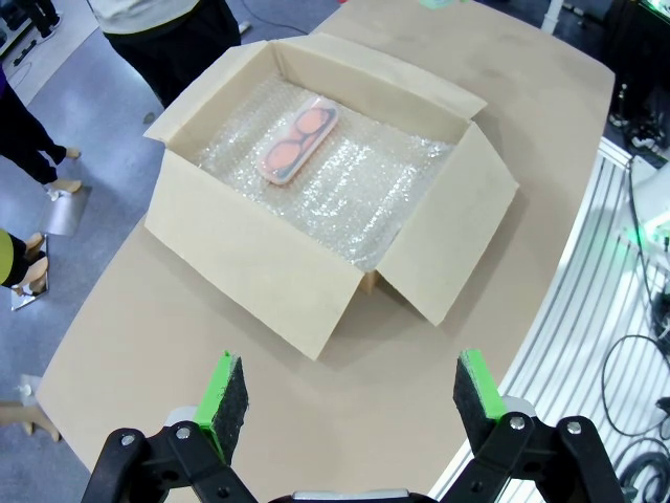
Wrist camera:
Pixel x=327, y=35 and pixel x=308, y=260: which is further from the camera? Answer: Pixel x=327, y=35.
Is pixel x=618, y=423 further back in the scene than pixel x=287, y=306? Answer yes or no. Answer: Yes.
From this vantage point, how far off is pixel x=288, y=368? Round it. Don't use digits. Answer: Forty-eight centimetres.
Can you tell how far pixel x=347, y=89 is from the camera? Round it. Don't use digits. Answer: Fifty-seven centimetres.
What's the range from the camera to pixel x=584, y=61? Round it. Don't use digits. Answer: Sixty-two centimetres.
